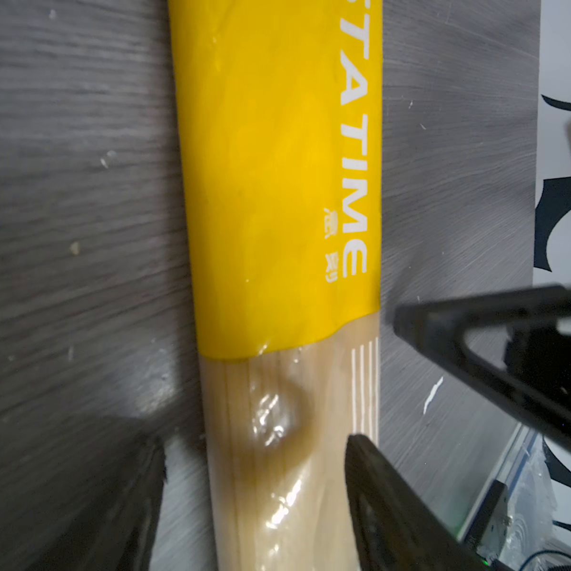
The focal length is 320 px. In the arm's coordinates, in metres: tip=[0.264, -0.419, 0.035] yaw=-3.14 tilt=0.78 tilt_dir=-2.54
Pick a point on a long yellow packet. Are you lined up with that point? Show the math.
Long yellow packet: at (276, 66)
Spot straight below the gripper: (249, 457)
Gap right in the picture ~ 0.005 m
Gap up in the picture ~ 0.103 m
Picture right, in the arm's axes = (cos(yaw), sin(yaw)) = (cos(-3.14), sin(-3.14)) = (-1.000, -0.002)
Picture up, in the arm's axes = (-sin(yaw), cos(yaw)) = (0.002, -1.000)
Move = gap right * picture right + gap up * picture up = 0.005 * (-1.000, -0.002) + 0.103 * (0.002, -1.000) = (-0.005, -0.103) m
New position = tip + move = (0.264, -0.419) + (-0.005, -0.103) = (0.259, -0.522) m
Distance to move = sqrt((-0.005)**2 + (-0.103)**2) = 0.103 m
Lined up (within 0.02 m)? 0.103 >= 0.02, so no
